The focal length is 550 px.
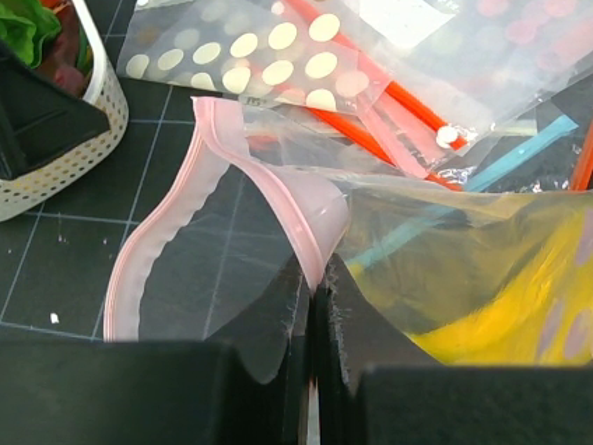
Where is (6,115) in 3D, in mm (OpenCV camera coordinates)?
(-155, -57, 297)

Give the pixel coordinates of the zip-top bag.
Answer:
(490, 245)

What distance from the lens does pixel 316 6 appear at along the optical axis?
1.646 feet

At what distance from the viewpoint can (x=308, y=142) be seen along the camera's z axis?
0.48 m

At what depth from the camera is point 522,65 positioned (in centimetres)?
44.4

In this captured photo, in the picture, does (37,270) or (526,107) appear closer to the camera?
(526,107)

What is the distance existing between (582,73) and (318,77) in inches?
8.55

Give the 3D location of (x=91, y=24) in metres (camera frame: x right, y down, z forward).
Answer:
(-0.186, -0.180, 0.500)

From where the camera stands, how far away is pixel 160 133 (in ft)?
1.78

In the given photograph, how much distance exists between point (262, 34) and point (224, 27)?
0.06m

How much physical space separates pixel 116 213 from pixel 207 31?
20.6cm

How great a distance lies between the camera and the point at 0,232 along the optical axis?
21.78 inches

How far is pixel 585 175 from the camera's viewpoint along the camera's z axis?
1.322 ft

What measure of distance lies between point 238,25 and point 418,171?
0.819 ft

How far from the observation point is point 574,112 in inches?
16.65

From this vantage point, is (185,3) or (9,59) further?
(185,3)

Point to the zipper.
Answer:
[154, 245]

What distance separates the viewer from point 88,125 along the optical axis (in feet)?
1.16

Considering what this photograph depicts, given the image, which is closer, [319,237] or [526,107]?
[319,237]
